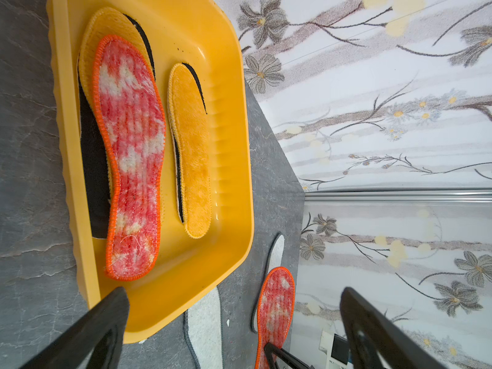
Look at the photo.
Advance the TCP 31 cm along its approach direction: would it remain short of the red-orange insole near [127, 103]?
No
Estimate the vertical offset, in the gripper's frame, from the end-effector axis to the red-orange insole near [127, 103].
Up 6.1 cm
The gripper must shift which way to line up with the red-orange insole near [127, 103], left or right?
Left
